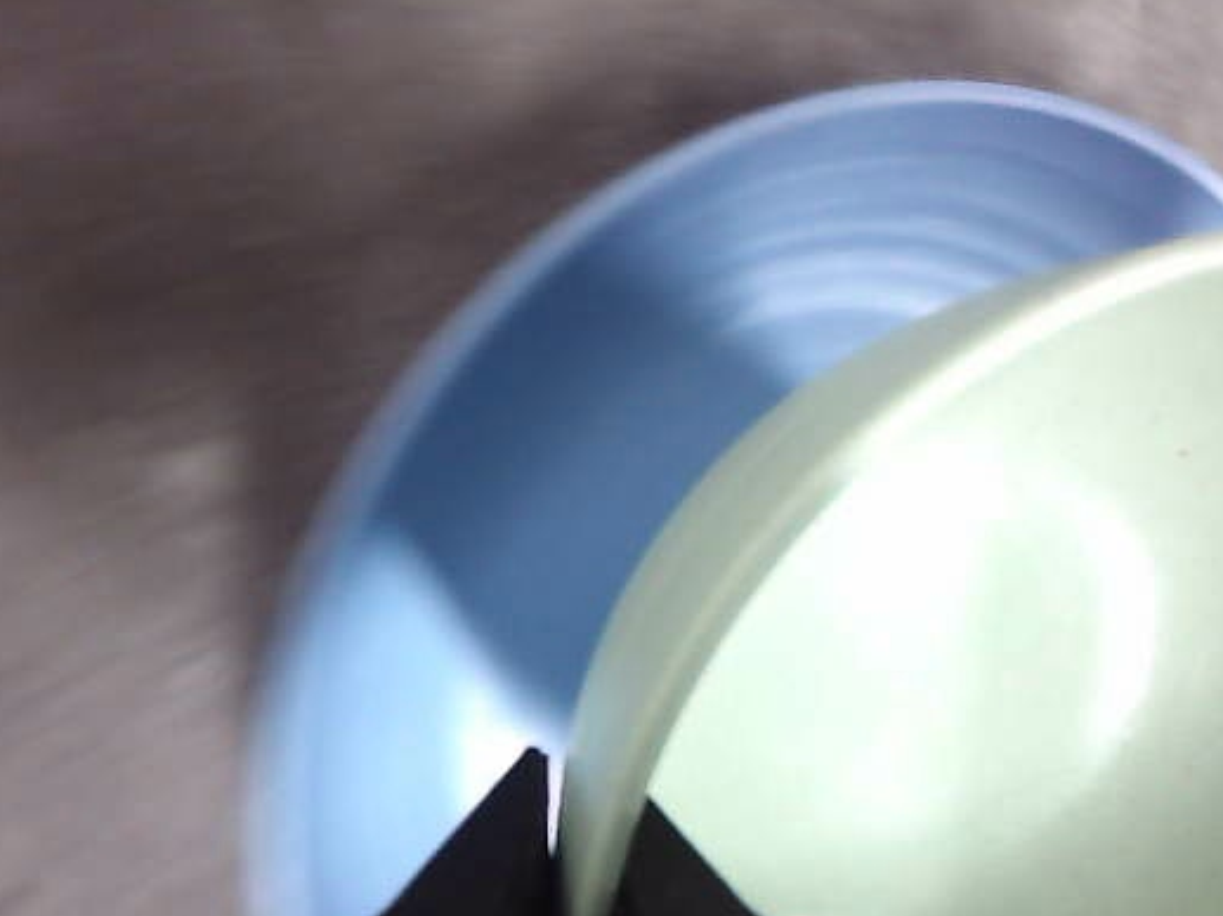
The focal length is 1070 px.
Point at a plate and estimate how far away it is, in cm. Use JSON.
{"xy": [504, 473], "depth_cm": 16.3}
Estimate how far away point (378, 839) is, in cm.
16.7
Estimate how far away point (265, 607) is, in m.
0.165
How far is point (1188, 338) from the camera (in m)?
0.128
